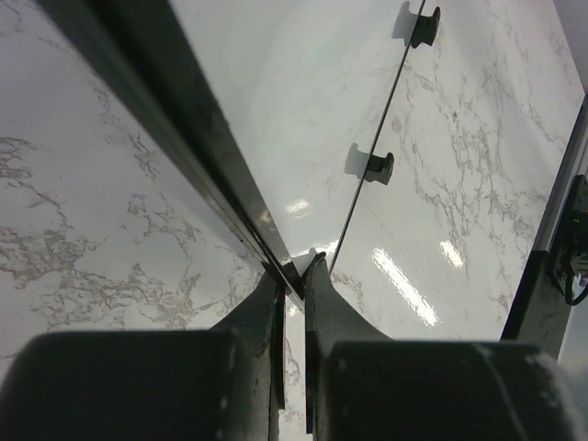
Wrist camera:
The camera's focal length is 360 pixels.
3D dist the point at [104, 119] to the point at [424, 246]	0.277 metres.
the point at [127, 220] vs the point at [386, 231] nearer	The point at [127, 220].
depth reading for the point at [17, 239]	0.162 metres.
